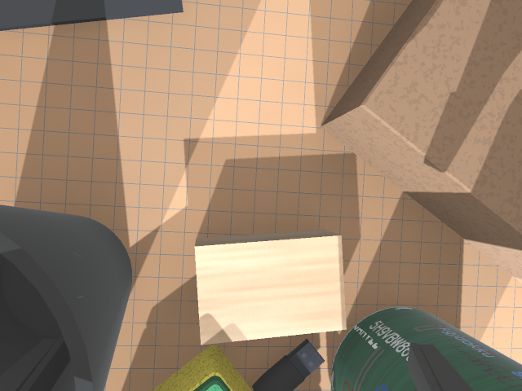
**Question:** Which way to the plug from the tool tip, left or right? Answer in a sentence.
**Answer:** From the hand's current position, the plug is to the right.

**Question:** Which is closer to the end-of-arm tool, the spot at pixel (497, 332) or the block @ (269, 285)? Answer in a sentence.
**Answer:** Relative to the fingertips, the closer of the spot at pixel (497, 332) and the block @ (269, 285) is the block @ (269, 285).

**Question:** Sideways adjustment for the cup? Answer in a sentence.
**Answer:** Compared with the fingertips, the cup sits off to the side by 30 millimeters to the left.

